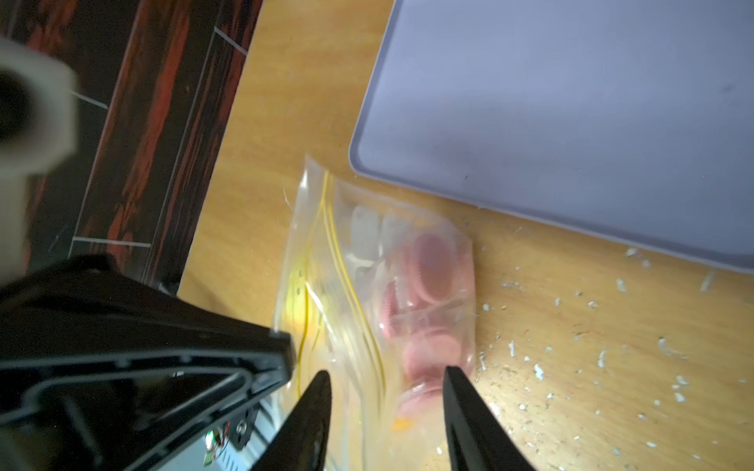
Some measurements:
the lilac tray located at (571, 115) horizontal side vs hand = right
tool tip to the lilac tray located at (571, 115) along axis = 18.8 cm
